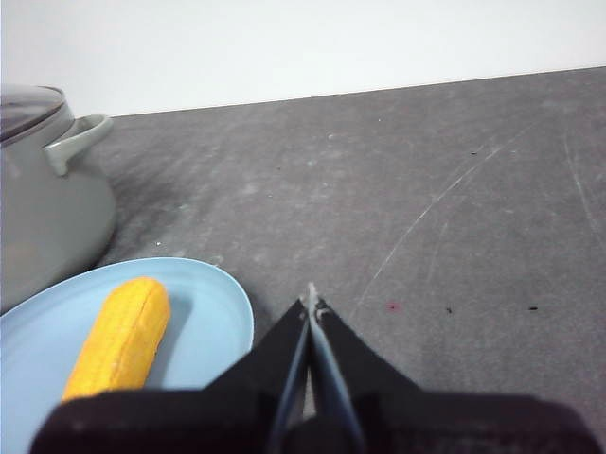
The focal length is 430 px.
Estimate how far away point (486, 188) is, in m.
0.408
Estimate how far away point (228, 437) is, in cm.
5.2
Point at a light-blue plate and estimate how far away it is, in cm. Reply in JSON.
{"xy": [206, 338], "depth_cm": 29.1}
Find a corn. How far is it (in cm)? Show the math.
Position in the image: (120, 345)
Endpoints: (90, 332), (152, 359)
Size in pixels = sqrt((152 - 90)**2 + (359 - 332)**2) = 68 px
Physical size ~ 4.1 cm
Depth = focal length * physical size / size in pixels = 430 * 4.1 / 68 = 25.9 cm
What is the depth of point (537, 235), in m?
0.338
